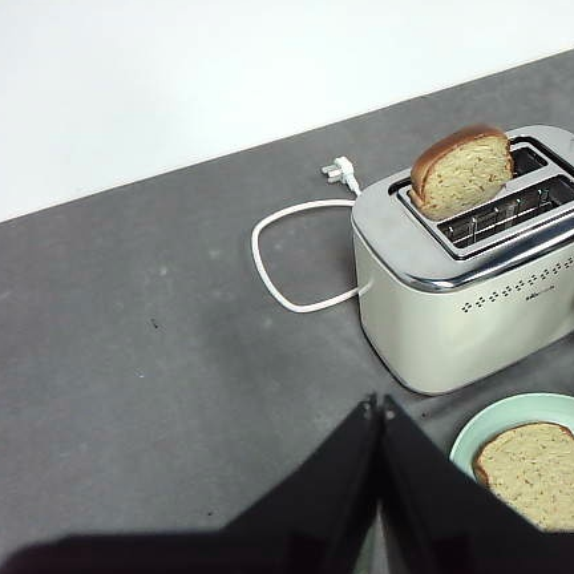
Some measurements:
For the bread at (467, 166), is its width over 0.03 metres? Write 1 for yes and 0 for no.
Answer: 1
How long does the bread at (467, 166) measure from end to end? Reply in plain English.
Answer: Physically, the bread at (467, 166) is about 0.098 metres in length.
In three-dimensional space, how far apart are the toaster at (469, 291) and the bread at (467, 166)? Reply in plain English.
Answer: A string stretched from the toaster at (469, 291) to the bread at (467, 166) would measure 0.123 metres.
